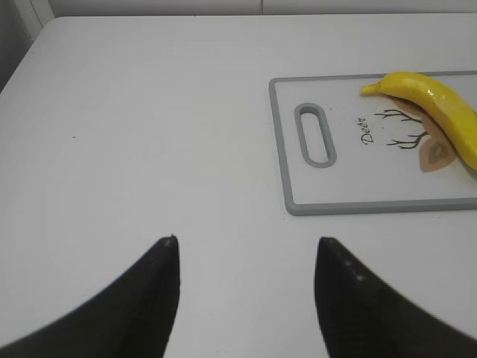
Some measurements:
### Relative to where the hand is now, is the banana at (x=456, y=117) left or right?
right

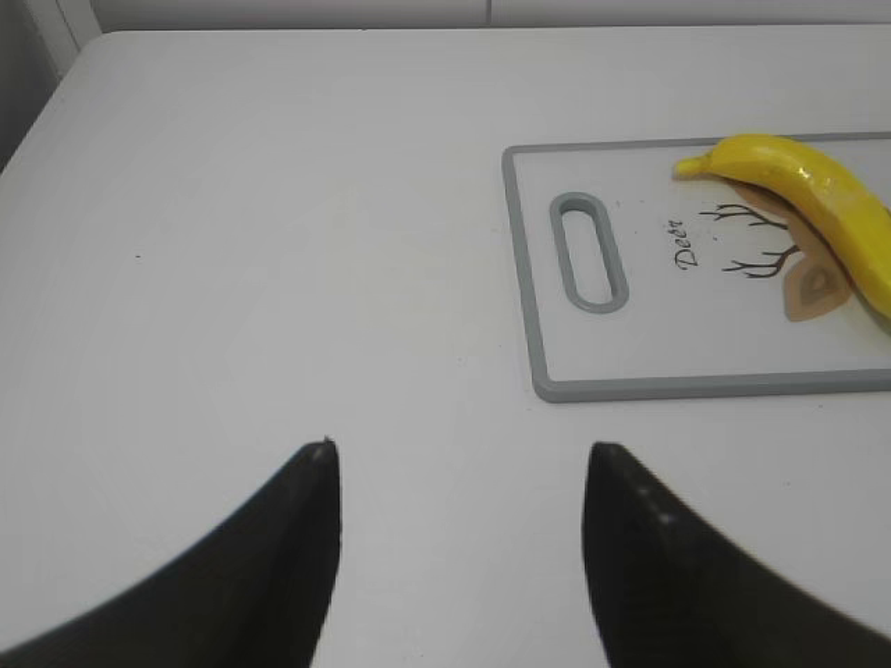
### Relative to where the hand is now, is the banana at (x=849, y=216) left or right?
right

